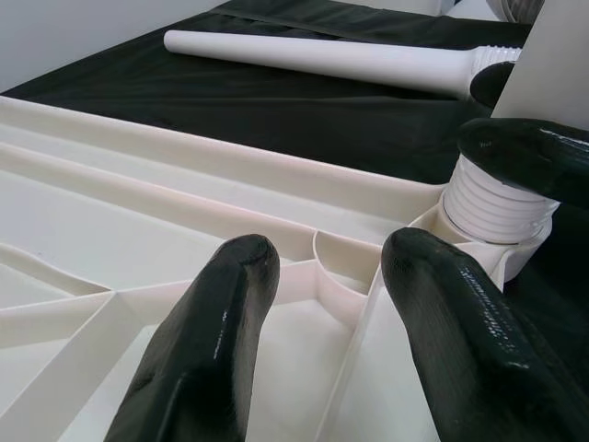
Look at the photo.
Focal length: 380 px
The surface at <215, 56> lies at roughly 47.0 cm from the camera.
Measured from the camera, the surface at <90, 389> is 15.6 cm away.
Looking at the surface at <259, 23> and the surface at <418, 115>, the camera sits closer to the surface at <418, 115>.
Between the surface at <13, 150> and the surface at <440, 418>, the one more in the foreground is the surface at <440, 418>.
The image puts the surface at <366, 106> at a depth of 34.9 cm.
